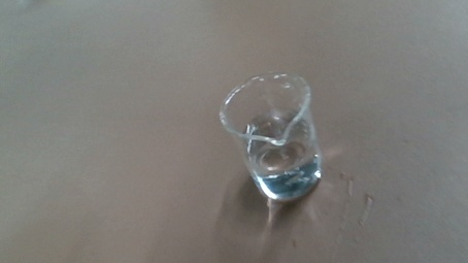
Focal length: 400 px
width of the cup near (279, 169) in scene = 5.1cm
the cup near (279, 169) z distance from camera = 23.0cm
